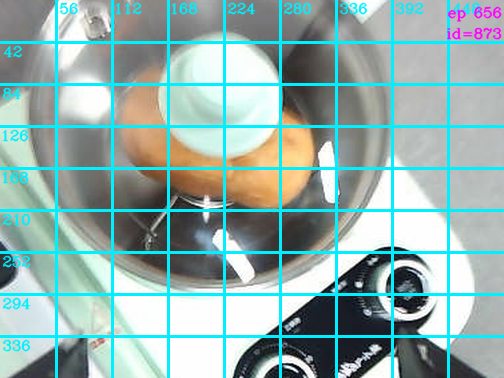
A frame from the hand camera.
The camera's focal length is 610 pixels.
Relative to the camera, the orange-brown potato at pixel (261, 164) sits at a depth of 26.9 centimetres.
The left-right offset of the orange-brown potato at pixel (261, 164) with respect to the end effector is 0.7 centimetres right.
